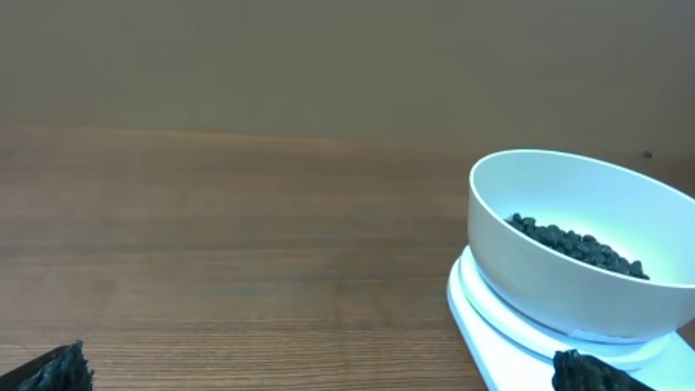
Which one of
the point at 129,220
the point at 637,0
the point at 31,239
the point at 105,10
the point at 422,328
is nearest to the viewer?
the point at 422,328

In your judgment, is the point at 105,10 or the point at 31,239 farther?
the point at 105,10

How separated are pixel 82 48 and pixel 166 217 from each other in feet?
0.802

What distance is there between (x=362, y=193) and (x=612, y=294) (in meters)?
0.282

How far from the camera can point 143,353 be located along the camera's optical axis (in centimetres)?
30.1

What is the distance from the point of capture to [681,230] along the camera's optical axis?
0.353 meters

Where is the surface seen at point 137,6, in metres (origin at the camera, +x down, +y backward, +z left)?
(-0.199, -0.520, 0.222)

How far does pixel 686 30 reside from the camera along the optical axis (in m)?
0.629

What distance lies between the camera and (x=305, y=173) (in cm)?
53.4

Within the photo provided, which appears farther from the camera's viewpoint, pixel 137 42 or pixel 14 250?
pixel 137 42

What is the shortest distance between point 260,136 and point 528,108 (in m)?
0.345

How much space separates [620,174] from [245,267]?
0.972 ft

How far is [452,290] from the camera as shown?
0.363 meters

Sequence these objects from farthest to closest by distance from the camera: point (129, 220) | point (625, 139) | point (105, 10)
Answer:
point (625, 139) > point (105, 10) > point (129, 220)

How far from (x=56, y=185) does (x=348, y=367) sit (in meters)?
0.326

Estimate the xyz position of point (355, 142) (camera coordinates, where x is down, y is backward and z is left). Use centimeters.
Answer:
(-6.6, -62.5, -1.0)

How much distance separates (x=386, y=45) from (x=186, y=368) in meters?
0.423

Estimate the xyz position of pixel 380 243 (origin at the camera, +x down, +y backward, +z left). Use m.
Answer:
(0.042, -0.437, -0.028)

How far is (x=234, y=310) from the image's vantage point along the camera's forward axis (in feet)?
1.128

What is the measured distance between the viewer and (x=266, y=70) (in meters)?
0.575

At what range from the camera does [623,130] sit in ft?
2.271

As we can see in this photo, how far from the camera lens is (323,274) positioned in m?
0.391

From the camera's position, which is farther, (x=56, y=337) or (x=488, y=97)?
(x=488, y=97)
